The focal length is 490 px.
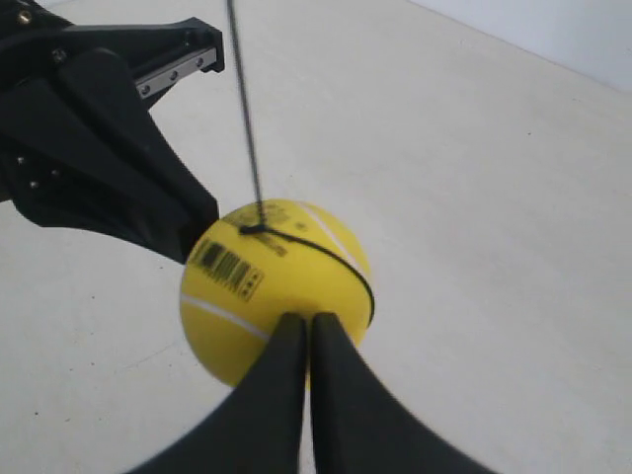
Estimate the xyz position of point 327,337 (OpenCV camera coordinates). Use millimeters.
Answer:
(3, 25, 100)

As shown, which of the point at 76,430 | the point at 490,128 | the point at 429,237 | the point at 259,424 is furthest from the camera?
the point at 490,128

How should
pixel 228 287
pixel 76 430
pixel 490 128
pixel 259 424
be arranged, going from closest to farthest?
1. pixel 259 424
2. pixel 228 287
3. pixel 76 430
4. pixel 490 128

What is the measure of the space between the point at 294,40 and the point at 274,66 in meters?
0.078

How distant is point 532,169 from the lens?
478mm

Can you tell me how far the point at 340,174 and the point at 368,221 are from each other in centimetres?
7.2

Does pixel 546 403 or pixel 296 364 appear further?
pixel 546 403

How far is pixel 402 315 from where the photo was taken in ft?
1.188

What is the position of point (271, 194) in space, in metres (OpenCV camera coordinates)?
(-0.042, -0.022, 0.464)

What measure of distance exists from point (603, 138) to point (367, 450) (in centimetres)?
54.5

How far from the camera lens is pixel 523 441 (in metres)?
0.295

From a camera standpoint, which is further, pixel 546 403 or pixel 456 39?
pixel 456 39

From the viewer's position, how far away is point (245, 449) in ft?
0.207

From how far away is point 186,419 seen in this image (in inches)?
12.27

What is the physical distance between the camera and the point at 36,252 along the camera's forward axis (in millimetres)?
422

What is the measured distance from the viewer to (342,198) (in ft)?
1.498

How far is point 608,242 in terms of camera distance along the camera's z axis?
407 mm

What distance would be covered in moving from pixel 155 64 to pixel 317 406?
168mm

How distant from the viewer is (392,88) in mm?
596

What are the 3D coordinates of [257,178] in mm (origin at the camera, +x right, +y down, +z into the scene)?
(-57, -38, 481)

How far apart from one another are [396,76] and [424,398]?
422 mm

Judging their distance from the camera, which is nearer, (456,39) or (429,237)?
(429,237)

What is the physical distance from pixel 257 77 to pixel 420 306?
0.388m
